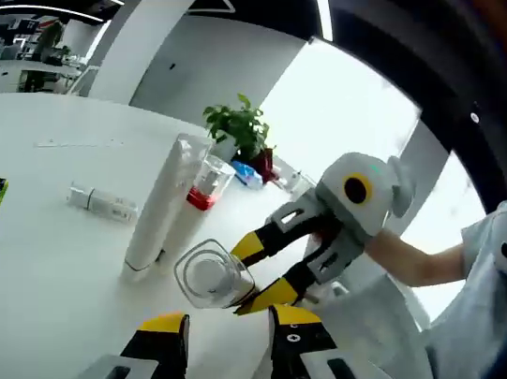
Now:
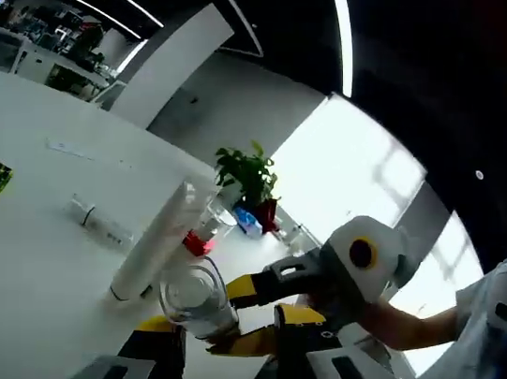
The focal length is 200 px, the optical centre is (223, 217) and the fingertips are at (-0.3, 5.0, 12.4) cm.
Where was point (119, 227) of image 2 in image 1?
[122, 202]
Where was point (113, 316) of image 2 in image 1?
[133, 288]
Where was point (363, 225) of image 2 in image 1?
[353, 162]
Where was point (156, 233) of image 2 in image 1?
[160, 195]
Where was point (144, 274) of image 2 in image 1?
[155, 240]
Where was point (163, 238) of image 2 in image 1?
[167, 199]
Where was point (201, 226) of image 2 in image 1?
[202, 181]
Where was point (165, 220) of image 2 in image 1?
[166, 182]
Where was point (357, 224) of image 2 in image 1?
[347, 161]
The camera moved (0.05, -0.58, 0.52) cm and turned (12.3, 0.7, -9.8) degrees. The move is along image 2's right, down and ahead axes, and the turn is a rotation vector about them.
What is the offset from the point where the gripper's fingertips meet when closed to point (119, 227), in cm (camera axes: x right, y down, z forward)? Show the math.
Match in image 1: (122, 202)
Lens distortion: too large to triangulate
Depth by eye ≈ 27.5 cm
Right of the camera ≈ -15.8 cm
Down from the camera ≈ 1.5 cm
Offset = (right, down, depth) - fingertips = (-15.8, 1.5, 27.5) - (-0.3, 5.0, 12.4) = (-15.5, -3.5, 15.1) cm
Would closing now pinch that exact spot? no
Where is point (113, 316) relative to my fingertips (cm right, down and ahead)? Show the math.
Match in image 1: (133, 288)
Lens distortion: too large to triangulate
Depth by eye ≈ 18.7 cm
Right of the camera ≈ -12.8 cm
Down from the camera ≈ 11.6 cm
Offset = (right, down, depth) - fingertips = (-12.8, 11.6, 18.7) - (-0.3, 5.0, 12.4) = (-12.5, 6.6, 6.3) cm
Would closing now pinch that exact spot? no
